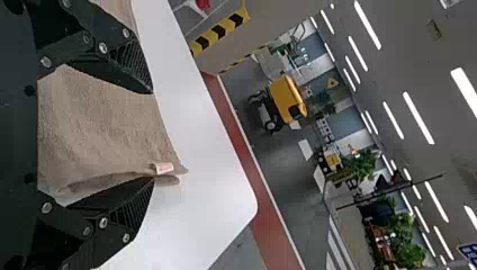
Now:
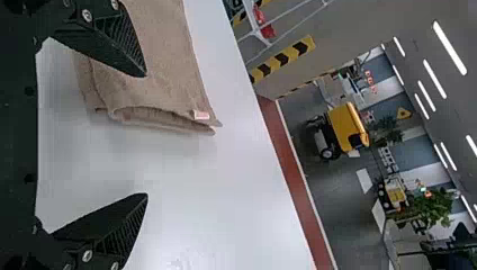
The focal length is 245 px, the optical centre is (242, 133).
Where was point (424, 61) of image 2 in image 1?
[349, 37]
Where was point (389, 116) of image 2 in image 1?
[324, 90]
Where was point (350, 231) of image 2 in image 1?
[295, 193]
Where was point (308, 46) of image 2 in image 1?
[243, 18]
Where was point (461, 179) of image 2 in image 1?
[382, 141]
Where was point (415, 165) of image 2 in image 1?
[347, 133]
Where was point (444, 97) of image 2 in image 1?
[366, 70]
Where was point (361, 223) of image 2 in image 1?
[305, 187]
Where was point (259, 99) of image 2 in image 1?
[203, 76]
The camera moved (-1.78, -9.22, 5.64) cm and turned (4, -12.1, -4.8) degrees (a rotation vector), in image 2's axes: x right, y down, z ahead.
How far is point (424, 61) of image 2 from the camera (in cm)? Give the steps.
In image 1: (349, 37)
Lens distortion: small
Corrected for the turn = (349, 37) rotated by (-4, 12.1, 4.8) degrees = (422, 58)
Parallax in y = 58 − 61 = -3 px, too small to triangulate
Depth by eye ≈ 685.9 cm
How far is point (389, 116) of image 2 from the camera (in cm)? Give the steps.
In image 1: (324, 90)
Lens distortion: small
Corrected for the turn = (324, 90) rotated by (-4, 12.1, 4.8) degrees = (389, 114)
Parallax in y = 114 − 116 = -2 px, too small to triangulate
Depth by eye ≈ 1190.0 cm
